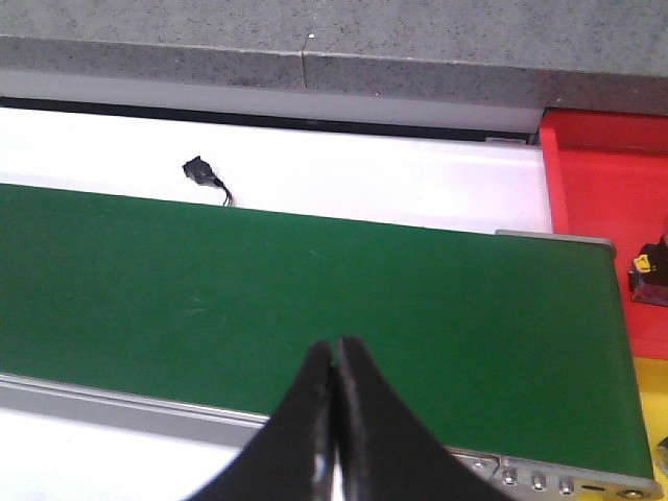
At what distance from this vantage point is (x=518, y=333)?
0.31 metres

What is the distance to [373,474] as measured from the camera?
65 millimetres

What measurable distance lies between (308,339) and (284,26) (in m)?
0.31

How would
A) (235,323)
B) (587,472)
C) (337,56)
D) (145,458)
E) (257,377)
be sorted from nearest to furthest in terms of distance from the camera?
(587,472) < (257,377) < (235,323) < (145,458) < (337,56)

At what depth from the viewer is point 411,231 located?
0.36m

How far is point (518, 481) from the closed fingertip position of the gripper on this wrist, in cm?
20.4

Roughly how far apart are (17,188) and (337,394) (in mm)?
405

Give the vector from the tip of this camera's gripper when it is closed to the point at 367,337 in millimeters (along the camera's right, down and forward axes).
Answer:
(20, 29, 197)

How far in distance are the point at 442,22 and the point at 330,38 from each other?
104mm

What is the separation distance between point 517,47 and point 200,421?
389mm

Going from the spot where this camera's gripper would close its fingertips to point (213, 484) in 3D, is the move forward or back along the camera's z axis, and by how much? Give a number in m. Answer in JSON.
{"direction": "back", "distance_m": 0.053}

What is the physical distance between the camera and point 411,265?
1.127ft

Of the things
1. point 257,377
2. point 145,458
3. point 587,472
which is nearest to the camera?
point 587,472

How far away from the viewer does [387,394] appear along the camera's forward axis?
8.7 centimetres

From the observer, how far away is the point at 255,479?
64 mm

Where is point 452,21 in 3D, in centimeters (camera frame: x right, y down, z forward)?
(11.2, -20.0, 47.7)

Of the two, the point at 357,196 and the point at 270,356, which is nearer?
the point at 270,356

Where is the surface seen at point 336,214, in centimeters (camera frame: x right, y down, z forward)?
(0.5, -2.2, 46.6)

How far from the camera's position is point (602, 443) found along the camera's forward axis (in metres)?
0.27

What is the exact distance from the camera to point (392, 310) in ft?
1.06

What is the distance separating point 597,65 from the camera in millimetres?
427

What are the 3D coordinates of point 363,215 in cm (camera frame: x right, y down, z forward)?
(3.0, -2.1, 46.4)

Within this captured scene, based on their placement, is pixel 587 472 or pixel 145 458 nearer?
pixel 587 472

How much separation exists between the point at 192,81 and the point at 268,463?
48.9 cm

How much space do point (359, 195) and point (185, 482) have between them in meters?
0.27

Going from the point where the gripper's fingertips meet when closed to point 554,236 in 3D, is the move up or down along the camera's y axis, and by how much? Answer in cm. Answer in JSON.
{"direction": "up", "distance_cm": 3.3}

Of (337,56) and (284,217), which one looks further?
(337,56)
